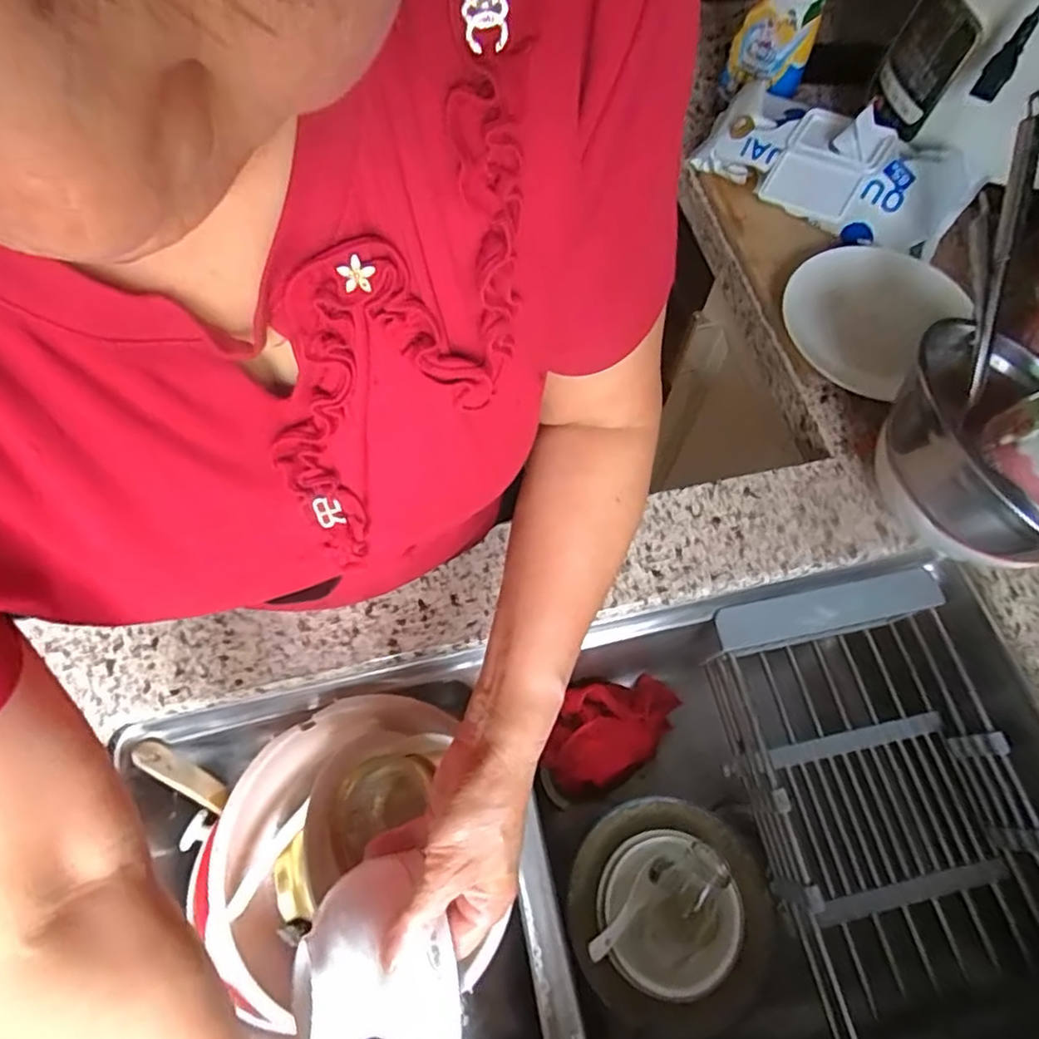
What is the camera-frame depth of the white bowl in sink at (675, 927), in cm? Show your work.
Opposite edges: (666, 829), (666, 1002)
Actual size parallel to the image plane ≈ 16.8 cm
Apparent size = 1002 − 829 = 173 px
Focal length ≈ 610 px
Depth = focal length × actual size / apparent size = 610 × 16.8 / 173 = 59.2 cm
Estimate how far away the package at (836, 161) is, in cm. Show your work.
Opposite edges: (726, 109), (957, 219)
Actual size parallel to the image plane ≈ 28.2 cm
Apparent size = √((957 − 726)² + (219 − 109)²) = 256 px
Depth = focal length × actual size / apparent size = 610 × 28.2 / 256 = 67.2 cm
